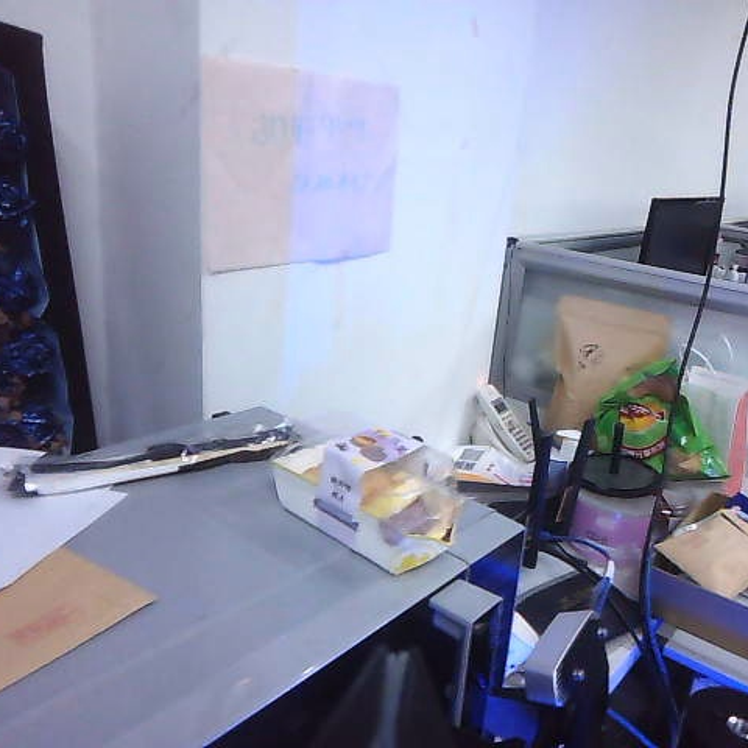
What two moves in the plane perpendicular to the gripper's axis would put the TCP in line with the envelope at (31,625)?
0.226 m to the left, 0.223 m down
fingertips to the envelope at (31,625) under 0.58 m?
yes
